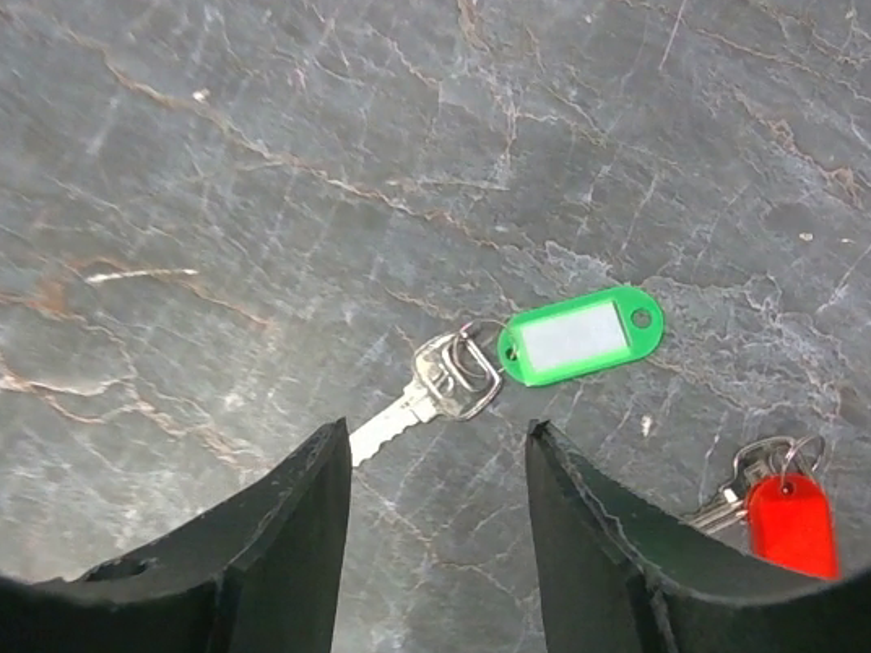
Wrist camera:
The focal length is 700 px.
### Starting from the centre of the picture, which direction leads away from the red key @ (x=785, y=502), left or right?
left

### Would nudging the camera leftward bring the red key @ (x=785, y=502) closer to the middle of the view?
no

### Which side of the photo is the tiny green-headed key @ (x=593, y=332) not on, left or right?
left

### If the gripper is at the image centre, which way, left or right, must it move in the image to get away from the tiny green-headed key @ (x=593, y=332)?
left

